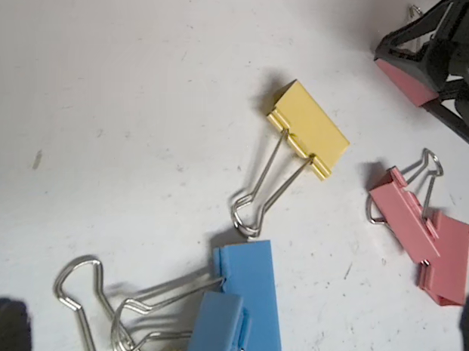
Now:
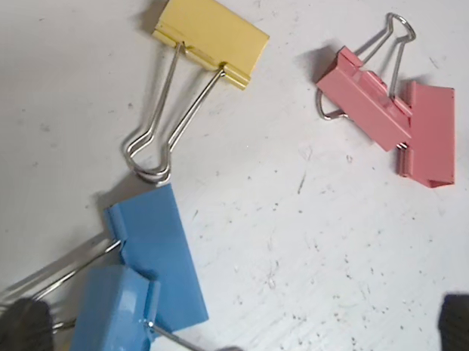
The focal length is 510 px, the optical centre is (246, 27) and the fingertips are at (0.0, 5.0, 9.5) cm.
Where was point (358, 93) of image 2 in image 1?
[405, 207]
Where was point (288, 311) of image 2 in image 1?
out of view
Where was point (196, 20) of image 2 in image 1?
[300, 114]
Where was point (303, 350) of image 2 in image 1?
out of view
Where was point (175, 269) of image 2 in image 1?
[262, 311]
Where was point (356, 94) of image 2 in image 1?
[403, 208]
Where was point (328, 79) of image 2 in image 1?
[382, 190]
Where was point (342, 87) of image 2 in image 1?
[391, 199]
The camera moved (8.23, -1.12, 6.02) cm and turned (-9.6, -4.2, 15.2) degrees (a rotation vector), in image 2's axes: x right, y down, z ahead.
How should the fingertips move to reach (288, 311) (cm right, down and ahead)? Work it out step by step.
Match in image 1: out of view, so can't triangulate
Depth ~ 23.0 cm
Right of the camera ~ 1.9 cm
Down from the camera ~ 12.0 cm
From the fingertips = (right, down, depth) - fingertips = (1.9, 12.0, 23.0) - (0.0, 5.0, 9.5) = (1.9, 7.0, 13.5) cm
Between the fingers? no
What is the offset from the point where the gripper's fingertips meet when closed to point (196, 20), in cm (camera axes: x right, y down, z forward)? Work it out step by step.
Match in image 1: (300, 114)
Lens distortion: small
Without the rotation = (300, 114) rotated by (9.6, 4.2, -15.2) degrees = (347, 7)
Shift in x = 347 - 196 = 151 px
Pixels from centre = 347 - 246 = 101 px
Depth = (focal length * move right - pixels from centre * move ahead) / shift = (510 * 8.23 - 101 * 6.02) / 151 = (4197.3 - 608.02) / 151 = 3589.28 / 151 = 23.8 cm
Right of the camera = (x - centre x) * depth / focal length = (196 - 246) * 23.8 / 510 = -2.3 cm
Down from the camera = (y - centre y) * depth / focal length = (20 - 27) * 23.8 / 510 = -0.3 cm
From the fingertips = (right, down, depth) - fingertips = (-2.3, -0.3, 23.8) - (0.0, 5.0, 9.5) = (-2.3, -5.3, 14.3) cm
Between the fingers? no
